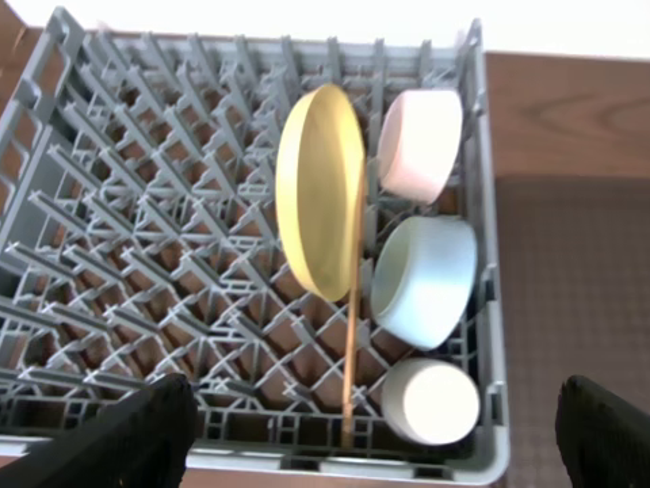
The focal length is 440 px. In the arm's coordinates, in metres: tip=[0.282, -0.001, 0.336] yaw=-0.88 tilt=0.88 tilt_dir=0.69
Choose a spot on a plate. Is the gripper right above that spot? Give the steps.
Plate: at (320, 190)
Where the gripper would land: (368, 433)
Error right in the image ≈ -0.044 m
Error up in the image ≈ 0.195 m
Image right, in the arm's axes = (cos(yaw), sin(yaw)) = (cos(-0.88), sin(-0.88)) = (0.637, -0.771)
Image up, in the arm's axes = (-sin(yaw), cos(yaw)) = (0.771, 0.637)
Move = error right * image right + error up * image up = -0.044 * (0.637, -0.771) + 0.195 * (0.771, 0.637) = (0.122, 0.158) m
Target = tip + move = (0.282, -0.001) + (0.122, 0.158) = (0.404, 0.157) m
Distance to move = sqrt(0.122^2 + 0.158^2) = 0.200 m
Lined up (within 0.02 m)? 0.200 >= 0.02, so no
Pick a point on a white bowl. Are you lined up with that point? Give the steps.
White bowl: at (417, 143)
Where the gripper would land: (368, 433)
Error right in the image ≈ 0.042 m
Error up in the image ≈ 0.238 m
Image right, in the arm's axes = (cos(yaw), sin(yaw)) = (cos(-0.88), sin(-0.88)) = (0.637, -0.771)
Image up, in the arm's axes = (-sin(yaw), cos(yaw)) = (0.771, 0.637)
Move = error right * image right + error up * image up = 0.042 * (0.637, -0.771) + 0.238 * (0.771, 0.637) = (0.210, 0.119) m
Target = tip + move = (0.282, -0.001) + (0.210, 0.119) = (0.492, 0.118) m
Distance to move = sqrt(0.210^2 + 0.119^2) = 0.241 m
Lined up (within 0.02 m)? 0.241 >= 0.02, so no
